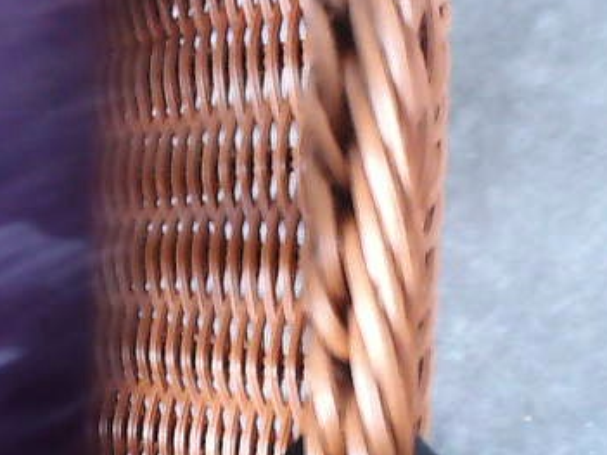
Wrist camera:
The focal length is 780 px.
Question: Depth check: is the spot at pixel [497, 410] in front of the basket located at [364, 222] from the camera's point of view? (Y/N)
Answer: N.

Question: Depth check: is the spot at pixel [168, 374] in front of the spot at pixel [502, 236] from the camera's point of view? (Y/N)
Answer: Y.

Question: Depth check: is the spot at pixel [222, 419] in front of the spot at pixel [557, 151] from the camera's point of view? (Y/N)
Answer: Y.

